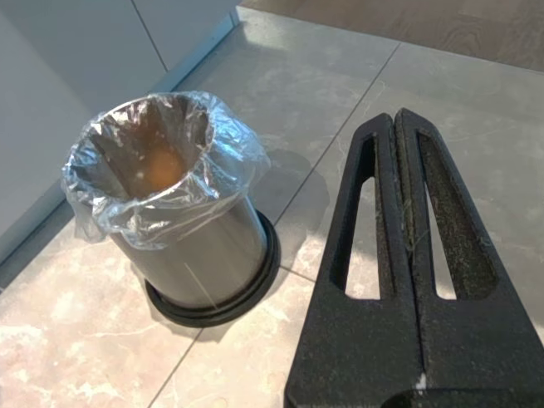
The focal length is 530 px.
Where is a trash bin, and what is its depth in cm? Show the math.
Position in the image: (167, 163)
Endpoints: (96, 117), (271, 282)
Apparent size = sqrt((271 - 96)**2 + (282 - 117)**2) = 241 px
Actual size ~ 35.9 cm
Distance = focal length * actual size / apparent size = 530 * 35.9 / 241 = 79.0 cm
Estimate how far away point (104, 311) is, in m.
0.862
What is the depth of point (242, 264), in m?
0.798
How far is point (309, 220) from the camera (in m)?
0.919
